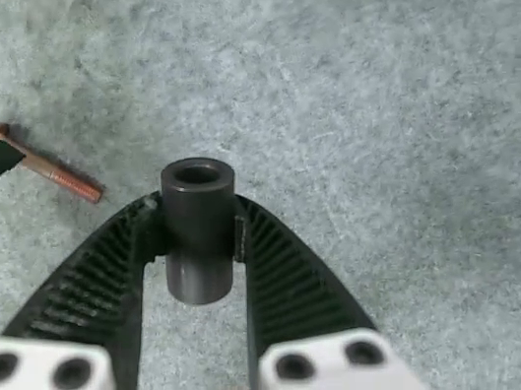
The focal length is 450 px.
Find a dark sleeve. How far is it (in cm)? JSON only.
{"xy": [199, 203], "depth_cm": 11.9}
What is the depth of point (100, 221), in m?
0.264
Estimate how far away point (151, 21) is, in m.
0.240
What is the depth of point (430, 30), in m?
0.230
